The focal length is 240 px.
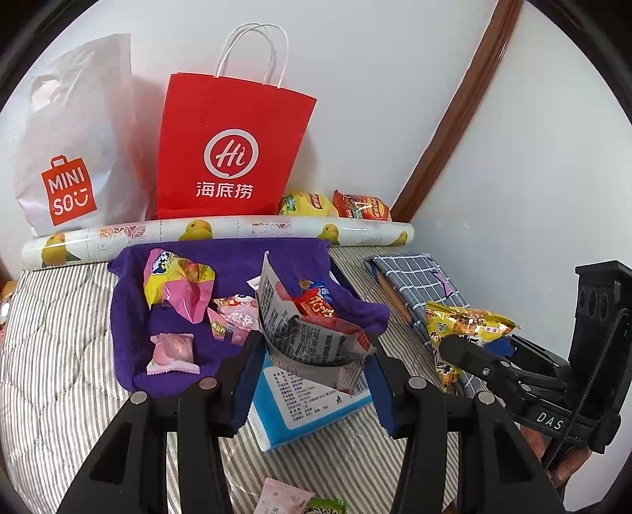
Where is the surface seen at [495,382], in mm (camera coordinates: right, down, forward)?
(111, 65, 104)

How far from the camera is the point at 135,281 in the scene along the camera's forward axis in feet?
0.81

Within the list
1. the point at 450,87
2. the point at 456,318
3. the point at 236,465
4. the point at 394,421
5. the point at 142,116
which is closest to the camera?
the point at 394,421

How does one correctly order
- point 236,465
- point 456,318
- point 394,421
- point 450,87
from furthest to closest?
1. point 450,87
2. point 236,465
3. point 456,318
4. point 394,421

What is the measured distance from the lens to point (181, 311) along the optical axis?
24.5cm

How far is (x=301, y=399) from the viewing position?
20.1 cm

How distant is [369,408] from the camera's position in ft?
0.90

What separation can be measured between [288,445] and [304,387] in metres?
0.08

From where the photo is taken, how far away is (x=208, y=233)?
33.9 cm

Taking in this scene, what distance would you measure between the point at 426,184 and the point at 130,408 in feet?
2.67

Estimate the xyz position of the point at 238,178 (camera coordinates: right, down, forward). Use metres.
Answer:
(-0.117, -0.155, 0.356)

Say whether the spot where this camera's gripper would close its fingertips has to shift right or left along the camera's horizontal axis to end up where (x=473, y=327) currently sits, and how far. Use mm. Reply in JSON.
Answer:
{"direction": "right", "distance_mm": 106}

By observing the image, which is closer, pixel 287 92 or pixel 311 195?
pixel 287 92

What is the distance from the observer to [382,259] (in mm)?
481

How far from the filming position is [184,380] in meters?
0.19

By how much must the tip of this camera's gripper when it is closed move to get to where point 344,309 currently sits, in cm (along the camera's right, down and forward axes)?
(5.1, 2.0, 24.1)

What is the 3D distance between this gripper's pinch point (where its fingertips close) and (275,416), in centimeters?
10.7

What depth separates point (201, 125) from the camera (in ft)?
0.87

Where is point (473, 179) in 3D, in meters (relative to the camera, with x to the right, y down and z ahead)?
(0.461, -0.270, 0.541)

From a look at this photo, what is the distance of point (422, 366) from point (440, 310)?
275mm

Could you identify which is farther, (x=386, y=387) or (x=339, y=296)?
(x=339, y=296)

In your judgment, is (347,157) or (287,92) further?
(347,157)

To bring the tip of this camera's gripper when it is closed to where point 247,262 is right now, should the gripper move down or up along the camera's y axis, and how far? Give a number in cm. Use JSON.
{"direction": "up", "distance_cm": 5.4}

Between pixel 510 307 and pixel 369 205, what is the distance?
0.49 metres

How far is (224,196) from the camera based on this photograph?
1.218ft

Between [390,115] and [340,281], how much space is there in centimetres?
43.8

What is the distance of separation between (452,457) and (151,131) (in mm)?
713
